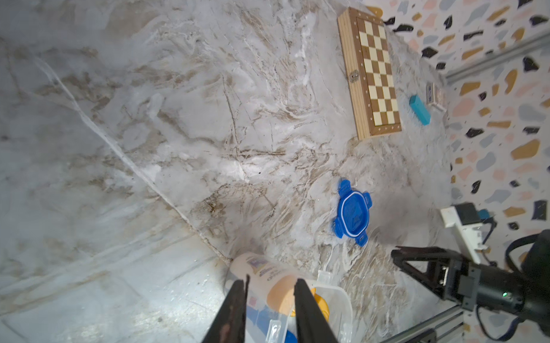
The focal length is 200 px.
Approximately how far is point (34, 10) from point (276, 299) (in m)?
0.331

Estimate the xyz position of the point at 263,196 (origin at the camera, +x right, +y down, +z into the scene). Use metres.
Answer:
(-0.017, 0.036, 0.296)

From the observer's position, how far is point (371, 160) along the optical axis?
1.493 ft

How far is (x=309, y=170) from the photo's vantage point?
0.350m

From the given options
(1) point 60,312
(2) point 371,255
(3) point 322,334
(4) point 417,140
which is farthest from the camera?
(4) point 417,140

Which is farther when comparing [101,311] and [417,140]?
[417,140]

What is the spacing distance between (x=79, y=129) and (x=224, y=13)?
0.764 feet

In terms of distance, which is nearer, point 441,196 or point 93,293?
point 93,293

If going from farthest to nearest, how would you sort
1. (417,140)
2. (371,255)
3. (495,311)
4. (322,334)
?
1. (417,140)
2. (371,255)
3. (495,311)
4. (322,334)

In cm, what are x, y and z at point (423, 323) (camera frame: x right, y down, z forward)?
(38.2, 36.6, 51.0)

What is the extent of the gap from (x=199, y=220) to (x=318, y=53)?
1.170 feet

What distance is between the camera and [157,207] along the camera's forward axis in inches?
8.74

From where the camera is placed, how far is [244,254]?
26.5 centimetres

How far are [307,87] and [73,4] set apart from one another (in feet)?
1.015

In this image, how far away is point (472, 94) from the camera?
2.297 ft

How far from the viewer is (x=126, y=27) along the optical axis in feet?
0.737

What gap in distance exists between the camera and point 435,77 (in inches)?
27.80

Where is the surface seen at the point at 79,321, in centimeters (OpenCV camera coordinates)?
(-18.1, 13.0, 17.9)

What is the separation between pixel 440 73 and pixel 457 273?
27.65 inches

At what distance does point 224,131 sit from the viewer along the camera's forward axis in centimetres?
27.4

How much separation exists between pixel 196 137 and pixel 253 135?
3.25 inches

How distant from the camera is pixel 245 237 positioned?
0.274 m
